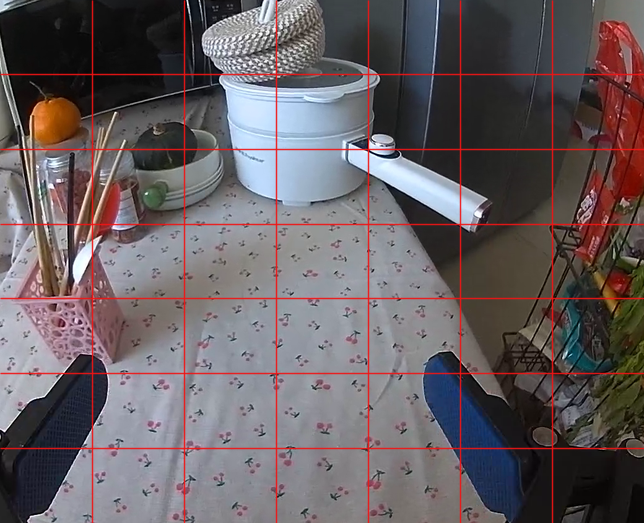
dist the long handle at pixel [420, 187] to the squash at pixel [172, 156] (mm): 347
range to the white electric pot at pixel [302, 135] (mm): 478
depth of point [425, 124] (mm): 598
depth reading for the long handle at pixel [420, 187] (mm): 438
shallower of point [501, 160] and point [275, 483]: point [275, 483]
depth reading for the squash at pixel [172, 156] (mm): 510
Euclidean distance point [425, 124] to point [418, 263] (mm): 265
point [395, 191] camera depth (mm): 689
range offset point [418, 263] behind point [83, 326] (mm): 184
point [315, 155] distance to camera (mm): 500
